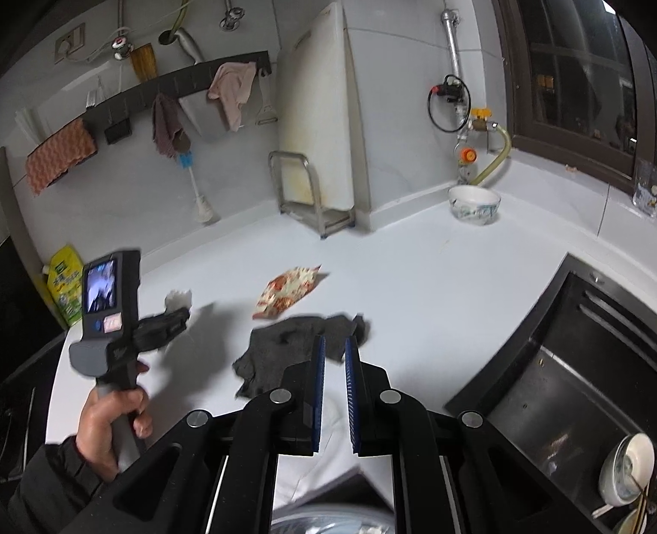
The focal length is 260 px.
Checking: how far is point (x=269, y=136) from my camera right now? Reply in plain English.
Along the camera's viewing axis, point (x=269, y=136) is 57.4 cm out.
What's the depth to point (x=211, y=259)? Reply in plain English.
Judging by eye, point (x=211, y=259) is 53.2 cm from the camera.
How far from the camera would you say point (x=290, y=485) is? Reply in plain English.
Point (x=290, y=485) has a depth from the camera of 16.8 cm.
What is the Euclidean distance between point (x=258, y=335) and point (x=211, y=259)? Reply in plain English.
Point (x=258, y=335) and point (x=211, y=259) are 31.5 cm apart.
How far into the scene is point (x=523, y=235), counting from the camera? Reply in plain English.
Point (x=523, y=235) sits 43.5 cm from the camera.
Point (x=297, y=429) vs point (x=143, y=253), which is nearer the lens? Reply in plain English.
Between point (x=297, y=429) and point (x=143, y=253), the one closer to the camera is point (x=297, y=429).
